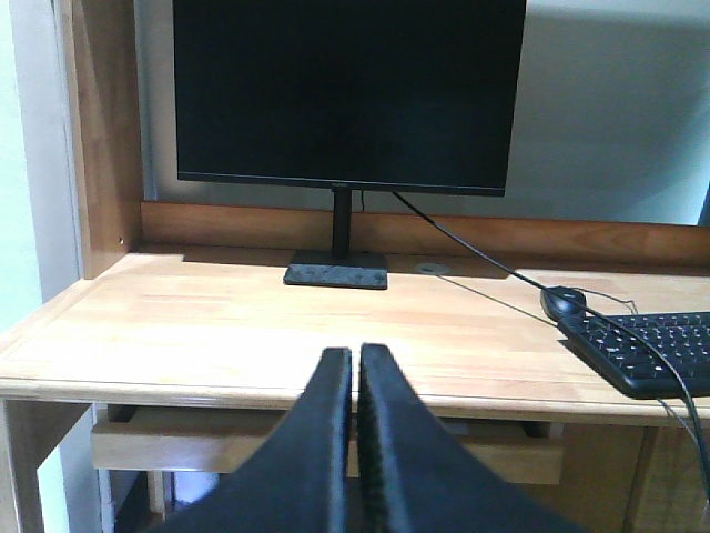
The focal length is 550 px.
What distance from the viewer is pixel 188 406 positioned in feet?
2.046

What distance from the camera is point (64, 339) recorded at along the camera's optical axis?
0.665m

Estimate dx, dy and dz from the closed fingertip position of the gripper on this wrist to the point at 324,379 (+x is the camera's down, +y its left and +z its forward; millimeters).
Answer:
(-7, 6, -20)

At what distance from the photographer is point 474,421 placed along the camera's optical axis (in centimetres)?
65.2

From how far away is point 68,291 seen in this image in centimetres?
80.9

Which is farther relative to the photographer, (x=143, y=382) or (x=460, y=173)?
(x=460, y=173)

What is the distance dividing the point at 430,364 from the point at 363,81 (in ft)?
1.485

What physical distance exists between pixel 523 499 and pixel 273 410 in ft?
1.873

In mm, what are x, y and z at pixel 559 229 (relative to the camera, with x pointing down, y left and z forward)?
(-40, -394, 1079)

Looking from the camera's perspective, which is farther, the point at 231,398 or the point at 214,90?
the point at 214,90

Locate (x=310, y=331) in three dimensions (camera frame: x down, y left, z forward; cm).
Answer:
(10.8, 6.3, 72.7)

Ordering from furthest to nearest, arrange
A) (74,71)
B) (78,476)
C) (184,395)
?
(78,476) > (74,71) > (184,395)

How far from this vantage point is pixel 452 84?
86.1cm

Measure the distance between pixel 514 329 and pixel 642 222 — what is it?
50.4cm

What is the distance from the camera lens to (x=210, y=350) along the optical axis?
0.661 m

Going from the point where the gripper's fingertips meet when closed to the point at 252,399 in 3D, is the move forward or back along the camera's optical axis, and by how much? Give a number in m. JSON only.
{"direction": "forward", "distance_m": 0.466}

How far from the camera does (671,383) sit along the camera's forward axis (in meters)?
0.625

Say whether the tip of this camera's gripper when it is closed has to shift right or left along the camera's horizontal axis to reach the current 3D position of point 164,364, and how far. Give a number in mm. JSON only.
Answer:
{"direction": "left", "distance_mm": 217}

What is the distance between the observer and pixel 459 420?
65.3cm

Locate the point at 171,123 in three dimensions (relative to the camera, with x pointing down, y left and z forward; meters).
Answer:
(-0.239, 0.353, 1.046)

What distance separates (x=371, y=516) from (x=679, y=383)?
0.651 m

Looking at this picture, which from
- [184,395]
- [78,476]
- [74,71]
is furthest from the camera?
[78,476]

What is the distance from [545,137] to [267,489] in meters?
1.117

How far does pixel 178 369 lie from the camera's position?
61.3 centimetres

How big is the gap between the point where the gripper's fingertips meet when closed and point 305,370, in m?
0.527

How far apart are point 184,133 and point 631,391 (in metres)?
0.718

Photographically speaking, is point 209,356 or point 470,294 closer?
point 209,356
